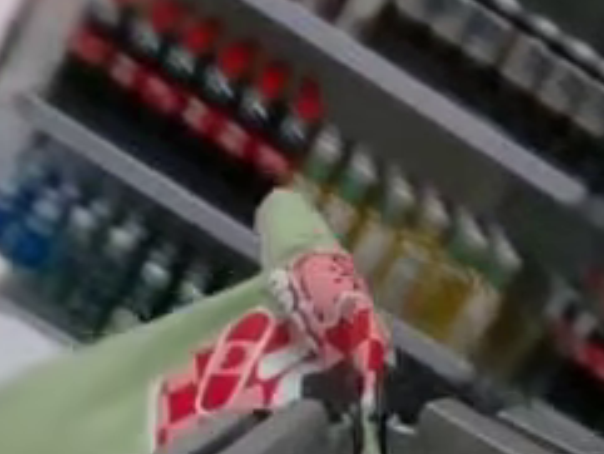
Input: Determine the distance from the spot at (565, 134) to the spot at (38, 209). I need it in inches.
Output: Roughly 36.7 inches.
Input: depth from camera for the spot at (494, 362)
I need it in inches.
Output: Roughly 55.7 inches.
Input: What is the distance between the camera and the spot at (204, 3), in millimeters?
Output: Roughly 1664 millimeters.
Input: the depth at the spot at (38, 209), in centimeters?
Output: Roughly 144.5 centimeters.
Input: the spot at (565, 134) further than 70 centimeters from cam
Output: Yes.
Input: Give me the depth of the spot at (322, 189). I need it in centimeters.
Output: Roughly 143.0 centimeters.
